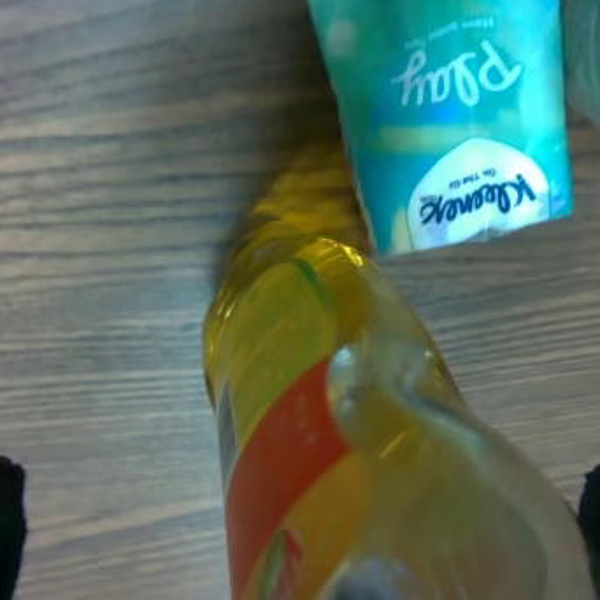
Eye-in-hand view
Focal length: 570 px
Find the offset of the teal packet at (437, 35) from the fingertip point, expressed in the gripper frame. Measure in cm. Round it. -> 3 centimetres right; 7 centimetres up; 6 centimetres forward.
